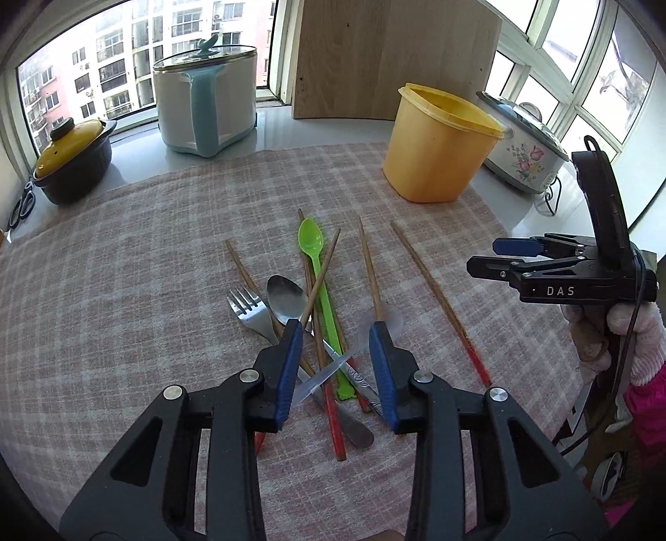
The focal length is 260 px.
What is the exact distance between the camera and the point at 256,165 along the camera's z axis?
0.33 metres

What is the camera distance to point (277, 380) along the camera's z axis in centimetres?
7.7

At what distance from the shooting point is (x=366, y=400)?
0.18 meters

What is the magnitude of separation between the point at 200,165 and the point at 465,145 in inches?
13.83

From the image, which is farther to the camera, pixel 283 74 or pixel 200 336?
pixel 283 74

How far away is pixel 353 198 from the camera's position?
32.0cm

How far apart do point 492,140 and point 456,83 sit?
15.73 inches

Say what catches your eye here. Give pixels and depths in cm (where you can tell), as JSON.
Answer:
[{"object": "green spoon", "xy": [311, 241], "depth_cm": 25.2}, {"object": "metal spoon", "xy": [285, 298], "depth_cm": 21.9}, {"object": "metal fork", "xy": [250, 310], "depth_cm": 19.8}, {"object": "wooden board", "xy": [391, 54], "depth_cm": 38.9}, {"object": "yellow lid", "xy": [70, 144]}, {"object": "clear plastic spoon", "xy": [329, 371]}]

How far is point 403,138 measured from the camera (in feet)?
0.95

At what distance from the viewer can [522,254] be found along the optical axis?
0.698 ft

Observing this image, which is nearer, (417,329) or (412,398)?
(412,398)

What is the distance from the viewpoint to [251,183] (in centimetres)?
30.4

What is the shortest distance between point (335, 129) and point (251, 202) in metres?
0.26

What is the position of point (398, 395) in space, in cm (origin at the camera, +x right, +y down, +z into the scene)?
(2.0, 4.2, 7.1)

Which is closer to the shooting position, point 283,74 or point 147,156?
point 147,156

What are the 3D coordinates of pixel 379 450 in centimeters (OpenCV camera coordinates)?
(3.6, 14.9, 16.1)

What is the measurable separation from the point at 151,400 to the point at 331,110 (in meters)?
0.54

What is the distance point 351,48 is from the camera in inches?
14.11
